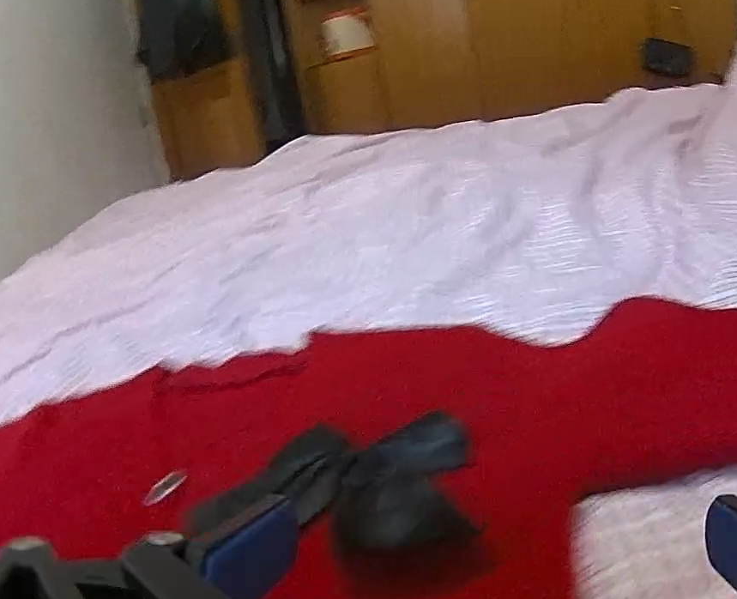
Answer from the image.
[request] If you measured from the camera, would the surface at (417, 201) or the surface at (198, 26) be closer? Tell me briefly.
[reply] It looks like the surface at (417, 201) is nearer.
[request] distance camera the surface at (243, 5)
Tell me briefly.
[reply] Roughly 3.05 m from the viewpoint.
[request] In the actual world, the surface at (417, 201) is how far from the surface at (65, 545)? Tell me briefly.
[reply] 0.58 m or so.
